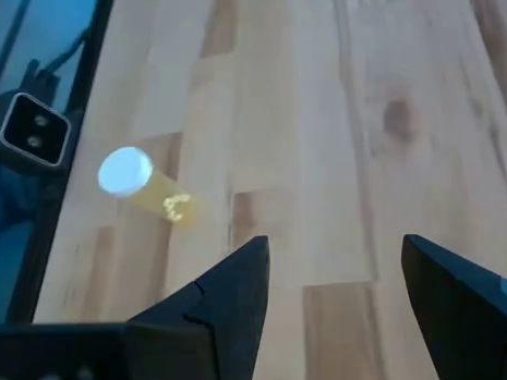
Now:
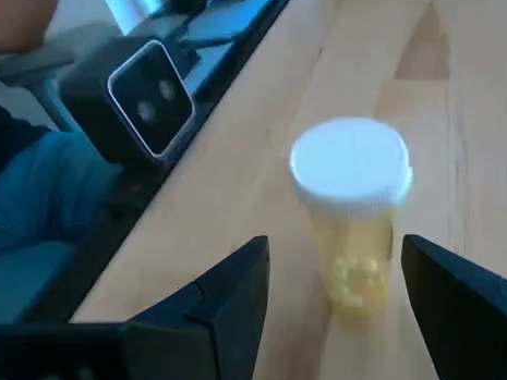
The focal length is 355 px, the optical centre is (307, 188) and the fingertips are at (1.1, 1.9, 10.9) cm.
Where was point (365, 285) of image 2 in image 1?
[183, 207]
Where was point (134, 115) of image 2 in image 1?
[27, 146]
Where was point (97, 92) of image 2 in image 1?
out of view
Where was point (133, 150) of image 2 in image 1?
[38, 167]
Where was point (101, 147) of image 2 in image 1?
[18, 170]
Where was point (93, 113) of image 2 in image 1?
out of view
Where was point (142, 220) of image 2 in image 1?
[64, 204]
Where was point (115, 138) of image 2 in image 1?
[22, 164]
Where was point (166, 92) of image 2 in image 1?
[42, 122]
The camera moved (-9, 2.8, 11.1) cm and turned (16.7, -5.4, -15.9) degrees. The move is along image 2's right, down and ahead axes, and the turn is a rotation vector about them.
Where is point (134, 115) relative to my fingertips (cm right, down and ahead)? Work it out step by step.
Same point in image 1: (27, 146)
Lens distortion: small
Corrected for the turn = (27, 146) rotated by (-16.7, 5.4, 15.9) degrees = (89, 183)
Parallax in y = 183 − 115 = 68 px
Pixels from centre = 183 − 188 = -5 px
Depth = (focal length × move down − pixels from centre × move ahead) / parallax = (355 × 2.8 − (-5) × 11.1) / 68 = (994 − (-55.5)) / 68 = 1049.5 / 68 = 15.4 cm
Right of the camera = (x − centre x) × depth / focal length = (134 − 307) × 15.4 / 355 = -7.5 cm
Down from the camera = (y − centre y) × depth / focal length = (115 − 188) × 15.4 / 355 = -3.2 cm
From the fingertips = (right, down, depth) − fingertips = (-7.5, -3.2, 15.4) − (1.1, 1.9, 10.9) = (-8.6, -5.1, 4.5) cm
Between the fingers? no
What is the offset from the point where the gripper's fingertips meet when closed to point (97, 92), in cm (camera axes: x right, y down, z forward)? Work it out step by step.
Same point in image 1: out of view, so can't triangulate
Depth by eye ≈ 13.8 cm
Right of the camera ≈ -8.3 cm
Down from the camera ≈ -3.8 cm
From the fingertips = (right, down, depth) − fingertips = (-8.3, -3.8, 13.8) − (1.1, 1.9, 10.9) = (-9.4, -5.7, 2.9) cm
Between the fingers? no
